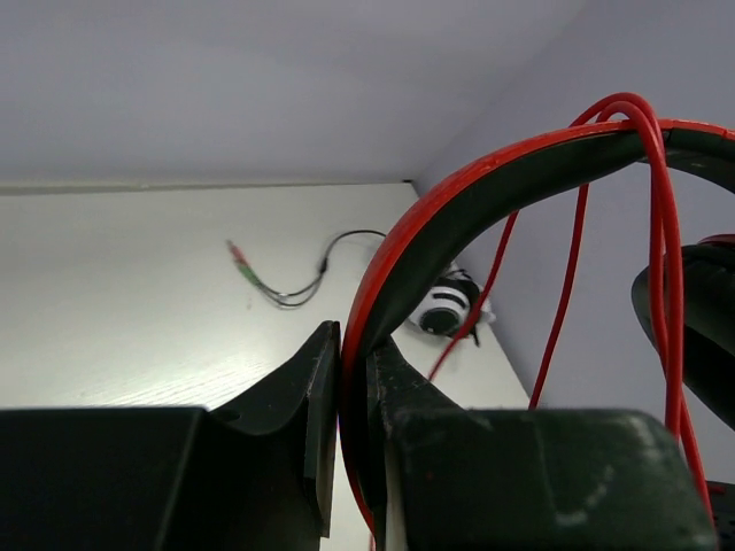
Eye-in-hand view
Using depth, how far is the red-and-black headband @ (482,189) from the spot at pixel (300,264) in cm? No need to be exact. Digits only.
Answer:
58
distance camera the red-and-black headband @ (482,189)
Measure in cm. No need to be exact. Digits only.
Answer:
11
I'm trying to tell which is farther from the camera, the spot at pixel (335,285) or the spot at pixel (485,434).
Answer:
spot at pixel (335,285)
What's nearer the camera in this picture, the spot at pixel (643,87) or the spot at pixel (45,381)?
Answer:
spot at pixel (45,381)
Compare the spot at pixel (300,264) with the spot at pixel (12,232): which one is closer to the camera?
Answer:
spot at pixel (12,232)
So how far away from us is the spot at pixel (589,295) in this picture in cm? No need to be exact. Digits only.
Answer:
74
